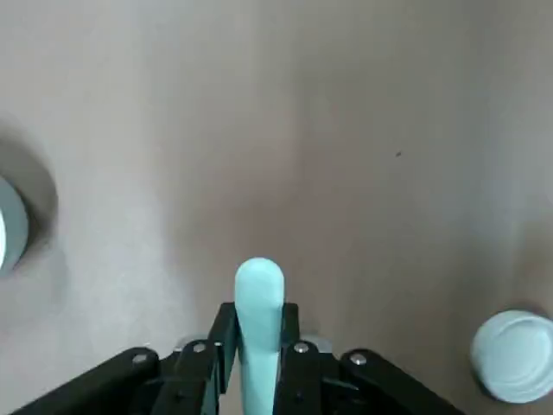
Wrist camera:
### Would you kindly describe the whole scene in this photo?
A black gripper reaches in from the bottom edge, holding a pale aqua object with a rounded tip above a plain, greyish-beige surface. A pale item is partly visible at the left edge, and a whitish one sits near the lower right corner. The rest of the surface is mostly bare, with soft shadows and a small dark speck.

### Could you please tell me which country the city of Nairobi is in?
Kenya

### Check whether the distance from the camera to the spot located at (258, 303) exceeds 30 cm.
No.

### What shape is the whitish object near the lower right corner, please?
Round, like a disc or lid

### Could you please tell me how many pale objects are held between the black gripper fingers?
There is one pale object held between the fingers.

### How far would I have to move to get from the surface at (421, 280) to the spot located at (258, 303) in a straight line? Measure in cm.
21.5

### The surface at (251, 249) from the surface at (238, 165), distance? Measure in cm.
7.1

